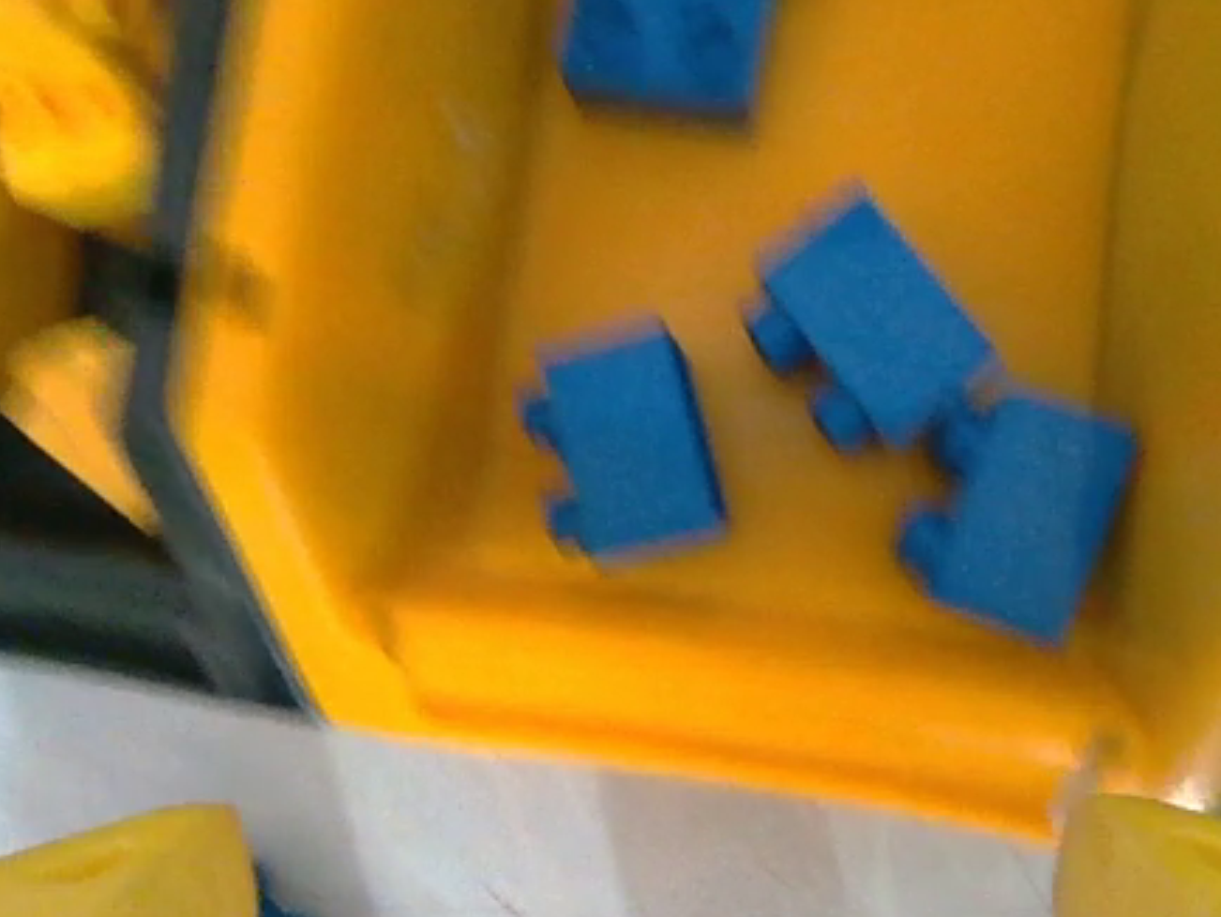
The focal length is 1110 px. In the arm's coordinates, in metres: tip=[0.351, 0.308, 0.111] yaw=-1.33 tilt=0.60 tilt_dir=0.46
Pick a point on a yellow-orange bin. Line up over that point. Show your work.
Yellow-orange bin: pixel (1107, 37)
Spot straight below the gripper: (712, 756)
Error right in the image: about 0.064 m
Error up in the image: about 0.110 m
Image right, in the arm's axes = (cos(yaw), sin(yaw)) = (cos(-1.33), sin(-1.33)) = (0.238, -0.971)
Image up, in the arm's axes = (-sin(yaw), cos(yaw)) = (0.971, 0.238)
Move = error right * image right + error up * image up = 0.064 * (0.238, -0.971) + 0.110 * (0.971, 0.238) = (0.122, -0.036) m
Goal = tip + move = (0.351, 0.308) + (0.122, -0.036) = (0.473, 0.272) m
Distance to move = sqrt(0.122^2 + (-0.036)^2) = 0.127 m
Lined up before moving (within 0.02 m)? 0.127 >= 0.02, so no
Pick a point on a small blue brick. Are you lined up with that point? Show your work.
Small blue brick: pixel (1005, 552)
Spot straight below the gripper: (712, 756)
Error right in the image: about 0.039 m
Error up in the image: about 0.026 m
Image right, in the arm's axes = (cos(yaw), sin(yaw)) = (cos(-1.33), sin(-1.33)) = (0.238, -0.971)
Image up, in the arm's axes = (-sin(yaw), cos(yaw)) = (0.971, 0.238)
Move = error right * image right + error up * image up = 0.039 * (0.238, -0.971) + 0.026 * (0.971, 0.238) = (0.035, -0.032) m
Goal = tip + move = (0.351, 0.308) + (0.035, -0.032) = (0.386, 0.276) m
Distance to move = sqrt(0.035^2 + (-0.032)^2) = 0.047 m
Lined up (within 0.02 m)? 0.047 >= 0.02, so no
